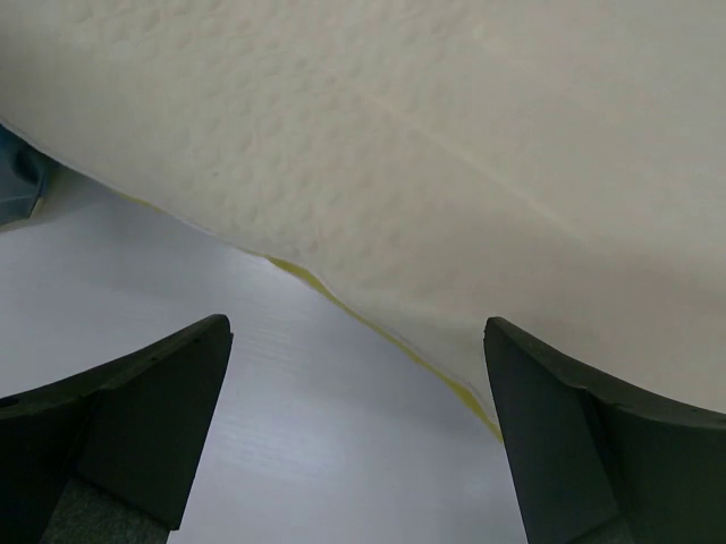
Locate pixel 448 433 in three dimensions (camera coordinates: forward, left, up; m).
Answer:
(0.293, -0.050, -0.109)

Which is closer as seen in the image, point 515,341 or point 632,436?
point 632,436

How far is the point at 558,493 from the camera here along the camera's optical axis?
0.294 ft

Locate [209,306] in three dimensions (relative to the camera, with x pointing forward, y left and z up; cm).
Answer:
(29.7, 11.0, -2.5)

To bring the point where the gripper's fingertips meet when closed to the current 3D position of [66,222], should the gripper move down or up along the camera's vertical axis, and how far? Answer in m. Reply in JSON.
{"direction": "up", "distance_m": 0.050}

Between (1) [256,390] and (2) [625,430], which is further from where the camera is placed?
(1) [256,390]

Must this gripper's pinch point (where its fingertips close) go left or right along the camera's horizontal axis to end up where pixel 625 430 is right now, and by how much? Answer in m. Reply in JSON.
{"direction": "right", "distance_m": 0.044}

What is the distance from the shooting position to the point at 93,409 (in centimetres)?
7.7

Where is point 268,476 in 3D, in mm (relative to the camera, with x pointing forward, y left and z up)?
(297, 70, -140)

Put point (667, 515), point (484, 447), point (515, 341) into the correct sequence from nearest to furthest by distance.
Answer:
1. point (667, 515)
2. point (515, 341)
3. point (484, 447)

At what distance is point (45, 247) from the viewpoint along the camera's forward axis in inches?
11.80

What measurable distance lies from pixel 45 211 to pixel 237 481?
0.225 metres

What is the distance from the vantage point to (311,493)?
0.296 m

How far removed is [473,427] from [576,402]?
22.7cm

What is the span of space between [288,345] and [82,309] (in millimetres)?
144

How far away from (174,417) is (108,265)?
235 millimetres

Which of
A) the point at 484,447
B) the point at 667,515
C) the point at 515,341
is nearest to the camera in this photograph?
the point at 667,515

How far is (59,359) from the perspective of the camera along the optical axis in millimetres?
300

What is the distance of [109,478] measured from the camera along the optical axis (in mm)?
82

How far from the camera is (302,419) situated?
0.296 m

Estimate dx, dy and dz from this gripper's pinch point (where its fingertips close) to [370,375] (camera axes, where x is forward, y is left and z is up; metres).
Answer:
(0.145, -0.004, -0.052)

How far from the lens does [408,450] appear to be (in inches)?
11.56

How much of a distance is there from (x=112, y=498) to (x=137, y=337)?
241 mm

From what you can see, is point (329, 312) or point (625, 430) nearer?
point (625, 430)

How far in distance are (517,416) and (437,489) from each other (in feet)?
0.682

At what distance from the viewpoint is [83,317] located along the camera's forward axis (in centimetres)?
30.0

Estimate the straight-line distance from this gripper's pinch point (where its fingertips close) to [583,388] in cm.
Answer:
7.9
